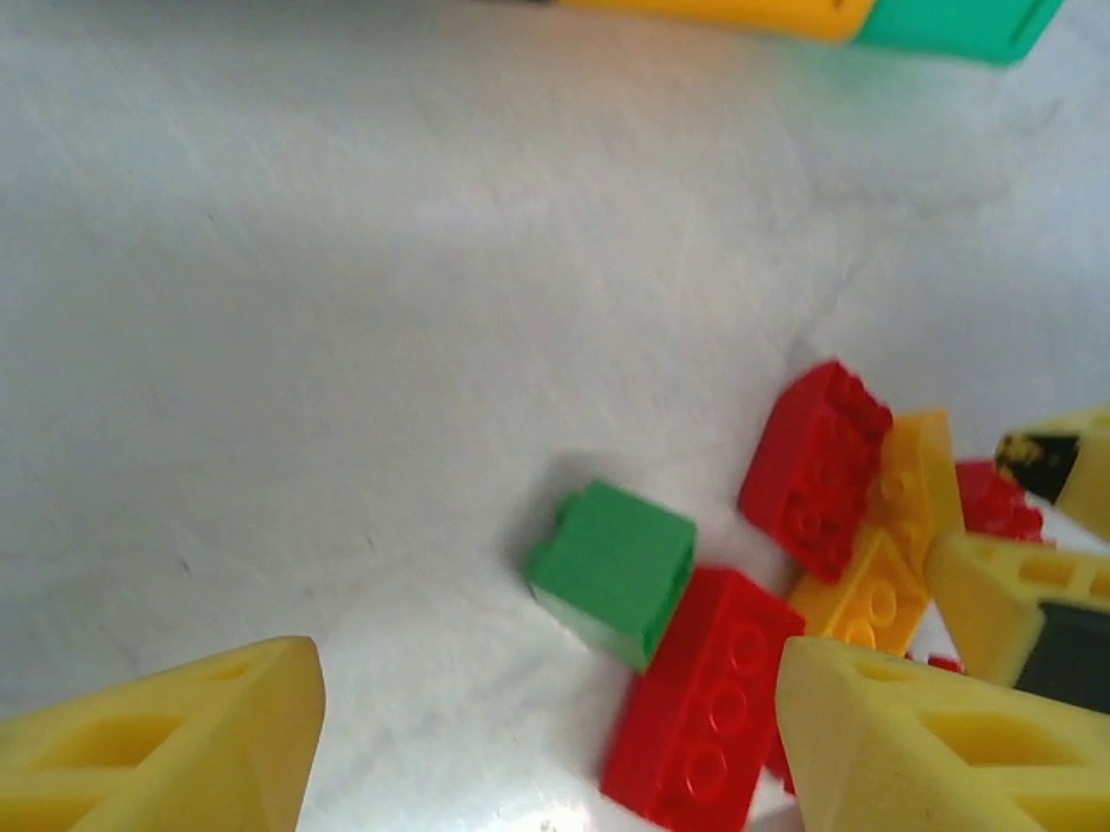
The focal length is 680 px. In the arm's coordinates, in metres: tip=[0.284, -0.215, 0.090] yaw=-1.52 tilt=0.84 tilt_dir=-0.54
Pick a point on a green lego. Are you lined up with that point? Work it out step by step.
Green lego: pixel (611, 576)
Where the gripper would land, going straight down: (380, 634)
Gap right in the image ≈ 0.045 m
Gap up in the image ≈ 0.013 m
Image right, in the arm's axes = (cos(yaw), sin(yaw)) = (cos(-1.52), sin(-1.52)) = (0.051, -0.999)
Image up, in the arm's axes = (-sin(yaw), cos(yaw)) = (0.999, 0.051)
Move = gap right * image right + gap up * image up = 0.045 * (0.051, -0.999) + 0.013 * (0.999, 0.051) = (0.015, -0.044) m
Target = tip + move = (0.284, -0.215) + (0.015, -0.044) = (0.299, -0.259) m
Distance to move = sqrt(0.015^2 + (-0.044)^2) = 0.046 m
Lined up (within 0.02 m)? 0.046 >= 0.02, so no
